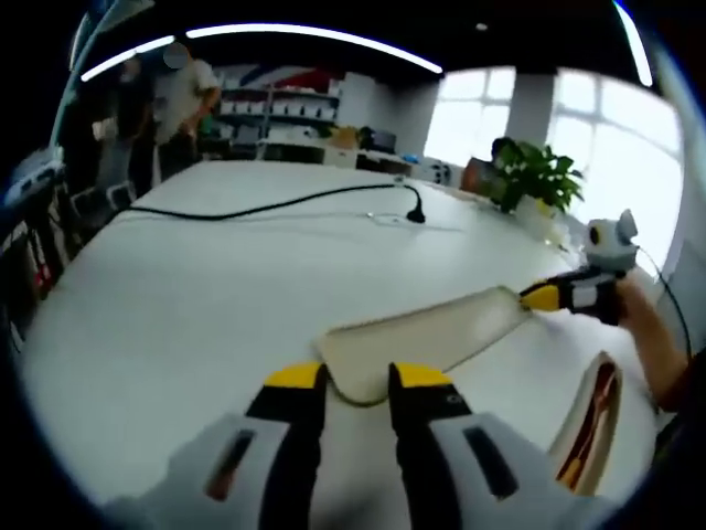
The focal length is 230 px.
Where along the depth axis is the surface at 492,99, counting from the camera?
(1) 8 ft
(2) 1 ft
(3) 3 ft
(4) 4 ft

(1) 8 ft

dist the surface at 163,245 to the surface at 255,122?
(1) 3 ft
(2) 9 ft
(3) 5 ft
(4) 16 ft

(4) 16 ft

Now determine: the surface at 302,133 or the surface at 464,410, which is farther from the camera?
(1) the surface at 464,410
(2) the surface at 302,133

(2) the surface at 302,133

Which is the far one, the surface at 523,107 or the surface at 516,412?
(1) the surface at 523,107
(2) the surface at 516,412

(1) the surface at 523,107

